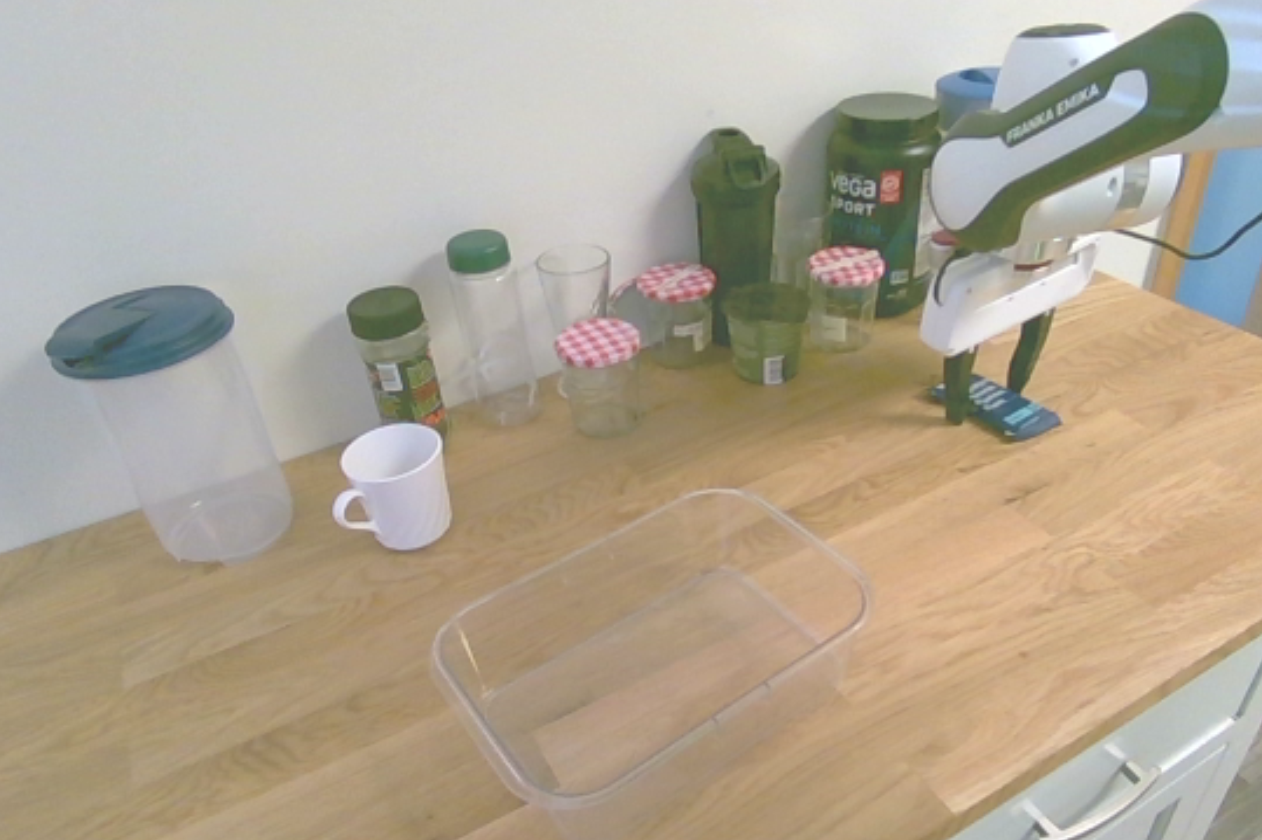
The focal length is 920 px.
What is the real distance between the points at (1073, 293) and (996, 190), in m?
0.296
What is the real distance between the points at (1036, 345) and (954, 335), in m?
0.145
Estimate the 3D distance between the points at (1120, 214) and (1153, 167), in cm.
3.5
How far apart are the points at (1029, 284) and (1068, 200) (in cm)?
19.4
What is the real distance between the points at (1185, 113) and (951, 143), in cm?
18.8
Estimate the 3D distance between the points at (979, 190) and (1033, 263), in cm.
17.3
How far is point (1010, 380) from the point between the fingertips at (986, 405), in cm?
4.3
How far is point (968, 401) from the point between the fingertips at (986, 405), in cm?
5.5
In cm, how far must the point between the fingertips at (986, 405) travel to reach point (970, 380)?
7.3
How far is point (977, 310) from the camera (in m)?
0.791
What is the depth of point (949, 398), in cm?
88.0
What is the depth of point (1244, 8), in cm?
45.6
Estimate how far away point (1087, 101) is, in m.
0.530
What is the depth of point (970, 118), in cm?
64.2
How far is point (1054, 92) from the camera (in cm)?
55.6
